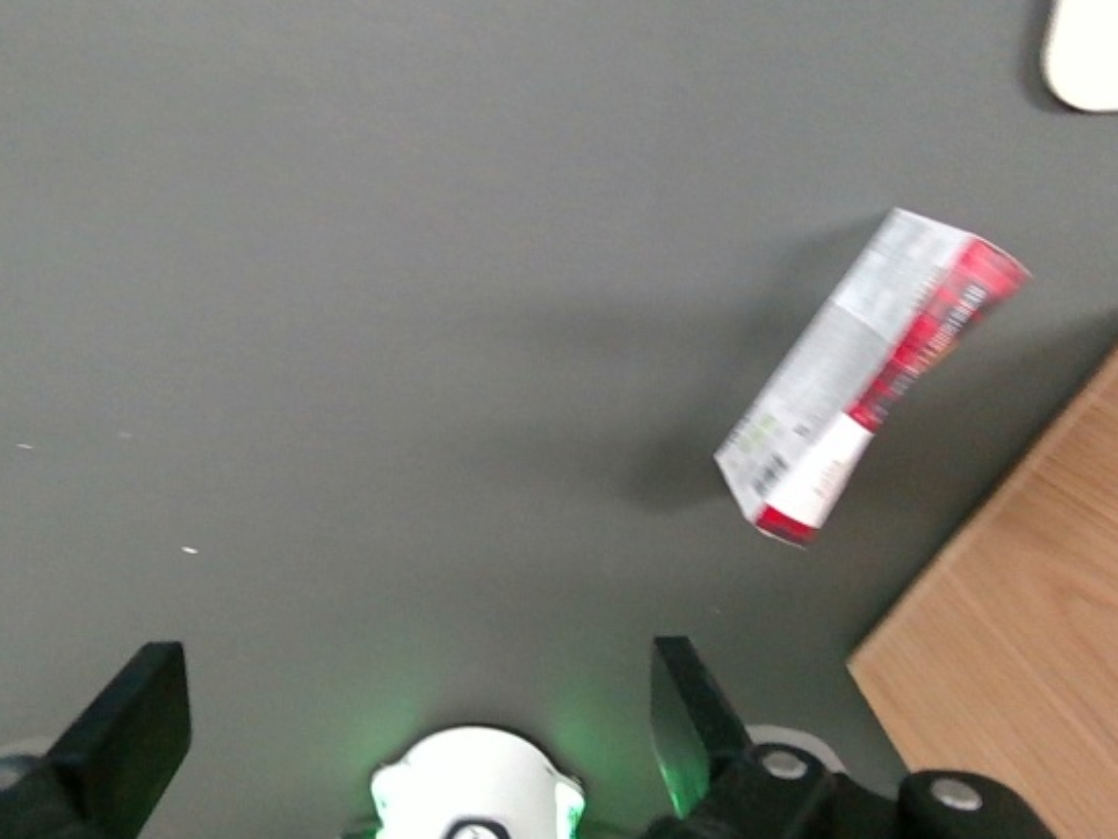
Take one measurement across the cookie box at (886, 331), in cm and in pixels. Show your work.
True size ~ 21.2 cm
Opposite edges: (740, 509), (969, 232)
Apparent size = sqrt((969 - 740)**2 + (509 - 232)**2) = 359 px
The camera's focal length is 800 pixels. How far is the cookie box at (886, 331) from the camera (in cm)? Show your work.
Distance = focal length * true size / apparent size = 800 * 21.2 / 359 = 47.2 cm
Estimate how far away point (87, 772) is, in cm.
11.3
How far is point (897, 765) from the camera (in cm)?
69.8
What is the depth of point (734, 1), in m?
0.486
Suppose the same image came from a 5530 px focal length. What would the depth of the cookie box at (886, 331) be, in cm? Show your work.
Distance = focal length * true size / apparent size = 5530 * 21.2 / 359 = 326.6 cm
